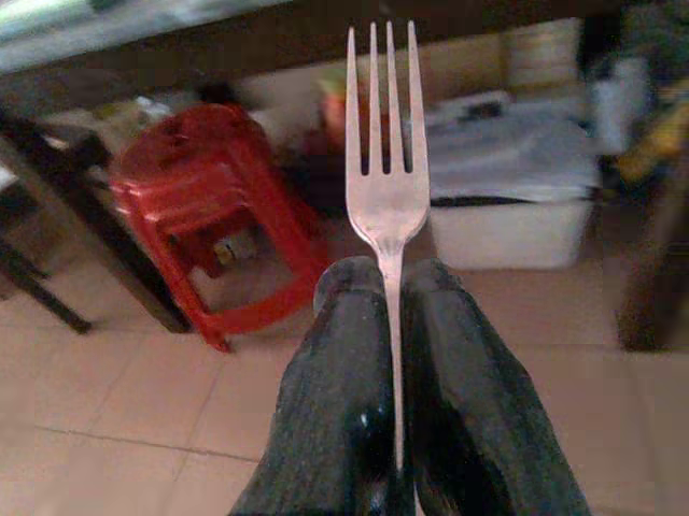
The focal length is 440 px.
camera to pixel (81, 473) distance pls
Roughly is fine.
approx. 94 cm
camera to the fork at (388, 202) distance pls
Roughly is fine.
approx. 11 cm
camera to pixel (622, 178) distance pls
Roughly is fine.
approx. 90 cm
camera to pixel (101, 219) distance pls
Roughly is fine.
approx. 88 cm
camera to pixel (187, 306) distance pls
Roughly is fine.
approx. 92 cm
